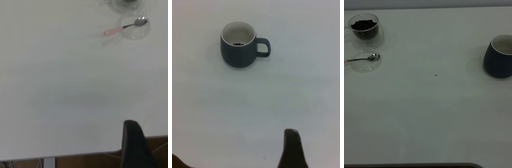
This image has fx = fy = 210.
Checking the cup located at [239, 49] against the spot at pixel [173, 10], the one with less depth is the cup located at [239, 49].
The distance between the camera and the spot at pixel [285, 75] comes out to 0.555 m.
The spot at pixel [326, 15] lies at roughly 0.668 m from the camera.
Going straight from the spot at pixel [319, 115] to the spot at pixel [189, 36] covers 0.412 m.
